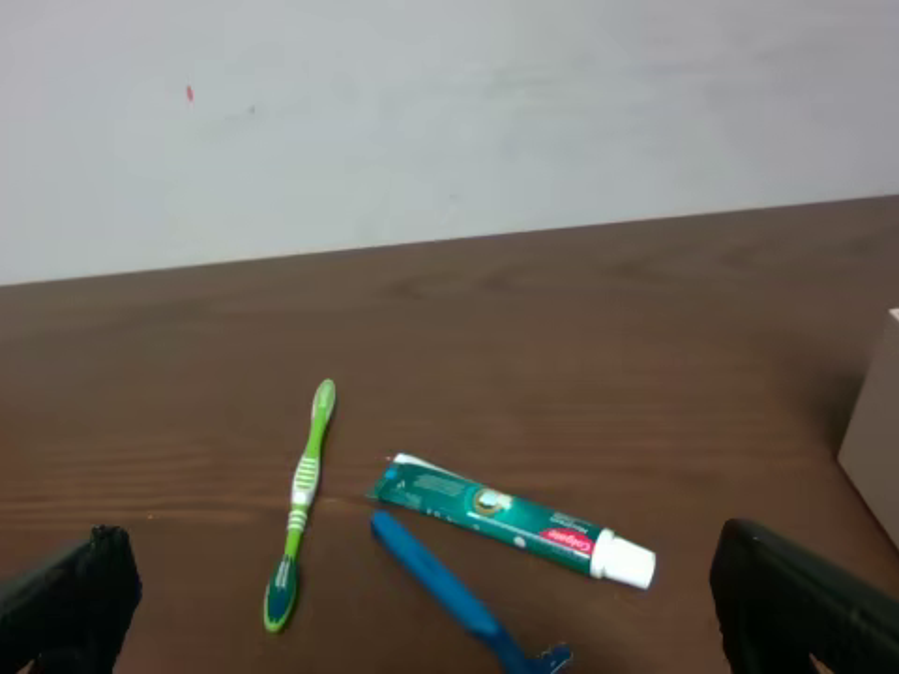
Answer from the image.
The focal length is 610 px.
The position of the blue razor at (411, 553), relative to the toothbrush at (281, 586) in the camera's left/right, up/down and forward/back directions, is 2.3 in right, 0.6 in up and 0.2 in forward.
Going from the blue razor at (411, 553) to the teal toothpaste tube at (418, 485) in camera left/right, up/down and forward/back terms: 0.2 in right, 0.9 in up and 1.5 in forward.
